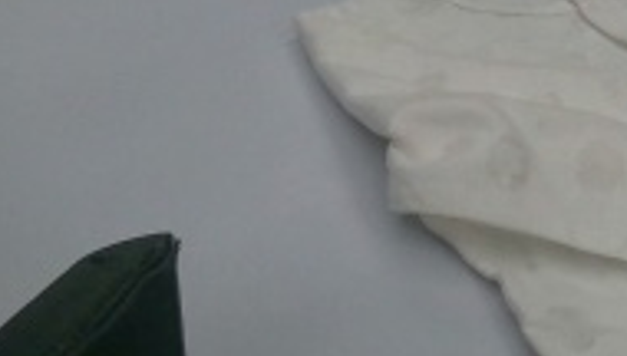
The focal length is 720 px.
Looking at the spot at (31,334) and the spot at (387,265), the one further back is the spot at (387,265).
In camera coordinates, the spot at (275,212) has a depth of 205 mm.
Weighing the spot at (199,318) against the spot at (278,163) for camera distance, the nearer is the spot at (199,318).
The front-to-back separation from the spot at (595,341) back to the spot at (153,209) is 52 mm.
